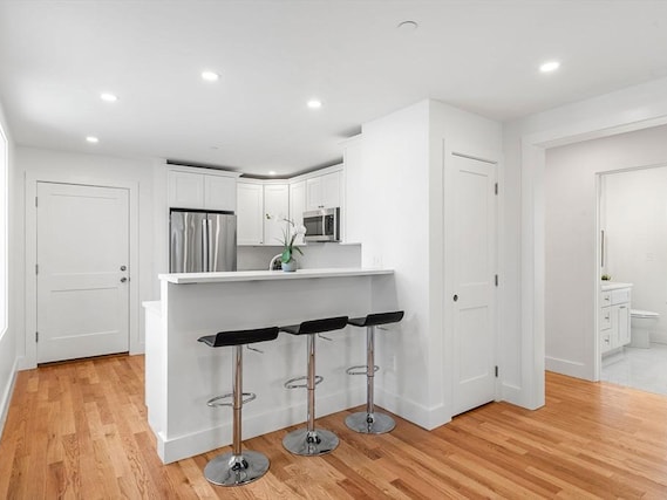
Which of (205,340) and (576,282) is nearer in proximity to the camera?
(205,340)

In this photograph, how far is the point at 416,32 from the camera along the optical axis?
6.84 feet

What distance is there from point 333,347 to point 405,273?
82 cm

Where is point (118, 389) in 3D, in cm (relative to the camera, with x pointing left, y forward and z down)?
(200, 377, 130)

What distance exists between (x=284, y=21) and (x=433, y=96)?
1375 millimetres

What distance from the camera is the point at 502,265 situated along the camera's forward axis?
141 inches

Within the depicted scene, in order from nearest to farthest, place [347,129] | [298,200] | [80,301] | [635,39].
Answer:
[635,39]
[347,129]
[80,301]
[298,200]

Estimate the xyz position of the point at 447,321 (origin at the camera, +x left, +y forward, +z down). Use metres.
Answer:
(-0.87, 3.14, 0.55)

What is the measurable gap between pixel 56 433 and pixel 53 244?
2.51 meters

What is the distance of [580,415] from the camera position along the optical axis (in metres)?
3.25

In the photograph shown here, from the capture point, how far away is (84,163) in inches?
186

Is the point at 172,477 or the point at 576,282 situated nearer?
the point at 172,477

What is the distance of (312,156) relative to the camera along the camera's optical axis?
4.84m

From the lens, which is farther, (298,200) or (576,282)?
(298,200)

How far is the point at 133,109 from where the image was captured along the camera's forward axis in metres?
3.20

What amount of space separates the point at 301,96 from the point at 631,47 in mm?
1993

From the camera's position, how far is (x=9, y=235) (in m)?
3.91

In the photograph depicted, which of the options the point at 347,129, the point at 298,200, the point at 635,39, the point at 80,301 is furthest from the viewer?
the point at 298,200

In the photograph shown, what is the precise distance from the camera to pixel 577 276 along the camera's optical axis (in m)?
4.11

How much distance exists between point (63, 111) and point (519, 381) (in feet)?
14.3

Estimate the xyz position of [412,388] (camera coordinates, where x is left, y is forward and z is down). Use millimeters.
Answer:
(-604, 3151, 1065)

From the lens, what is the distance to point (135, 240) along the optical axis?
5.03 meters

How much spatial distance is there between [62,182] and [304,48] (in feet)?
12.4
